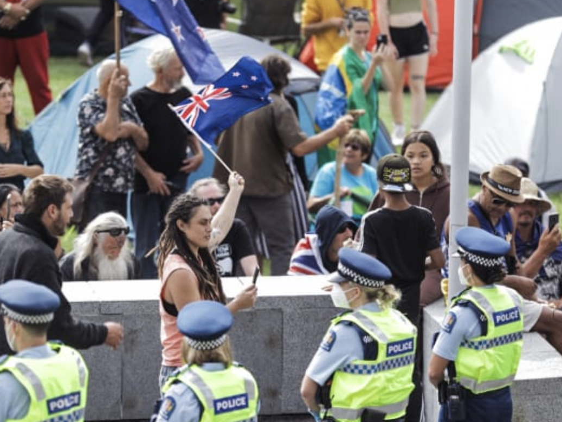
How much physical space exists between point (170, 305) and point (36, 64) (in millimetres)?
13896

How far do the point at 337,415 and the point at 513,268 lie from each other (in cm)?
561

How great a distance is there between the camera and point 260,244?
22.6 m

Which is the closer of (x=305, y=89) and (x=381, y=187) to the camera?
(x=381, y=187)

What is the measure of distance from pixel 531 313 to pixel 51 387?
622cm

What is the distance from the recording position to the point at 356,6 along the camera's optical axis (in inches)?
1170

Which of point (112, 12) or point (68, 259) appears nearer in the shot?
point (68, 259)

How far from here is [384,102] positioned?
113 ft

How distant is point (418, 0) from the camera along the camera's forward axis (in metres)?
29.8

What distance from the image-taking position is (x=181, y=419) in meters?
11.1

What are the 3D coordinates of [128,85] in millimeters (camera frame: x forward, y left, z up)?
(21415, 1049, 864)

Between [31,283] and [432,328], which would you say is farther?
[432,328]

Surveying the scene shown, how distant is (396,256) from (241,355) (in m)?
1.75

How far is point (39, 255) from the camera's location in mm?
13352

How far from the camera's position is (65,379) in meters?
11.0

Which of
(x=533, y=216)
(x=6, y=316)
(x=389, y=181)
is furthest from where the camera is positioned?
(x=533, y=216)

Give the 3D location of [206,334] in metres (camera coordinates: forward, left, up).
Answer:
(11.15, 0.27, -0.44)

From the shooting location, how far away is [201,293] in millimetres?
13770

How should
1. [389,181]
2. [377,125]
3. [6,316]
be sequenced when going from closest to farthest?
1. [6,316]
2. [389,181]
3. [377,125]

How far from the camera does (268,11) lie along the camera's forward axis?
36316mm

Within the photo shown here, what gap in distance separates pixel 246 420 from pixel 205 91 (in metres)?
7.41

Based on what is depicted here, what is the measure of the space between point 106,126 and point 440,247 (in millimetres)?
4676

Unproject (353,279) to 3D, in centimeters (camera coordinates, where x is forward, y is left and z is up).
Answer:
(1265, -29, -28)
